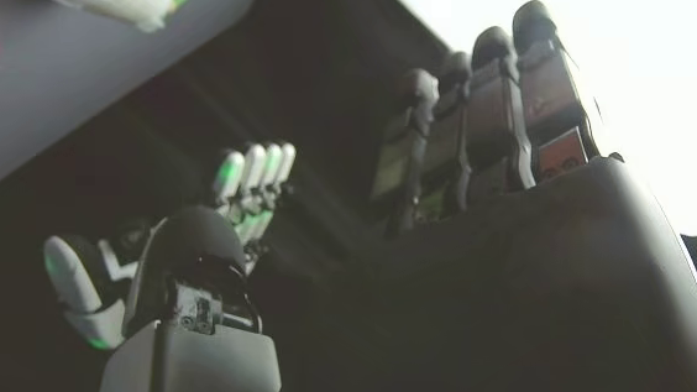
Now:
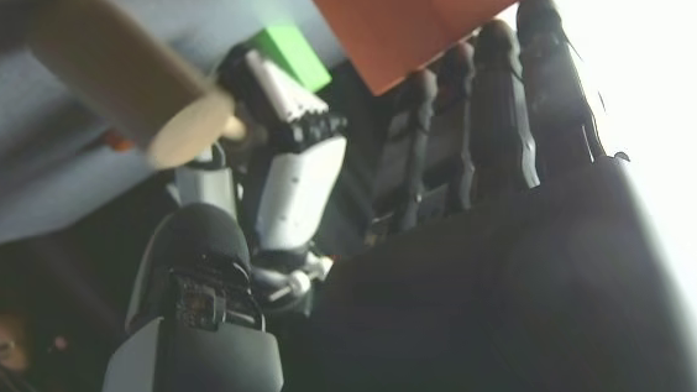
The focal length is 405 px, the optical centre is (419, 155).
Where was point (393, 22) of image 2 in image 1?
out of view
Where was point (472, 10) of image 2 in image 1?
out of view
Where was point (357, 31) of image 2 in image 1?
out of view
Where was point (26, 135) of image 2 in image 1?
out of view
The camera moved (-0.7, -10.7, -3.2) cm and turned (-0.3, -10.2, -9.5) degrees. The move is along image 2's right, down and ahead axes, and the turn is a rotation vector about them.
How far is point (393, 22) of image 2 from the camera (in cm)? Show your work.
In image 1: out of view, so can't triangulate
Estimated depth ≈ 18.4 cm
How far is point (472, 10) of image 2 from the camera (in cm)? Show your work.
In image 1: out of view, so can't triangulate
Estimated depth ≈ 16.1 cm
